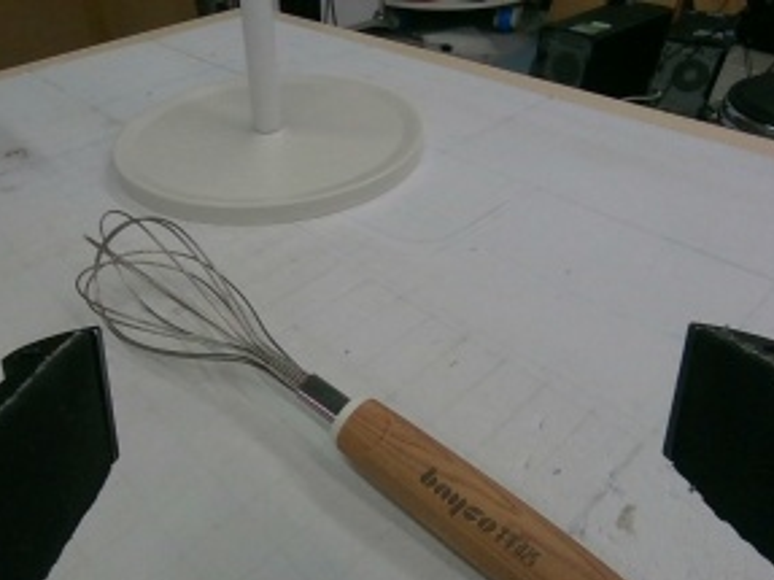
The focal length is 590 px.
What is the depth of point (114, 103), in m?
0.484
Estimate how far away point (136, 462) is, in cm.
21.1
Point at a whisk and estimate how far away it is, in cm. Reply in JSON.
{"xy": [152, 287], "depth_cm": 29.0}
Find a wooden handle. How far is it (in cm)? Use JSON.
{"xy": [486, 524], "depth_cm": 16.6}
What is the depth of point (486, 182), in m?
0.355
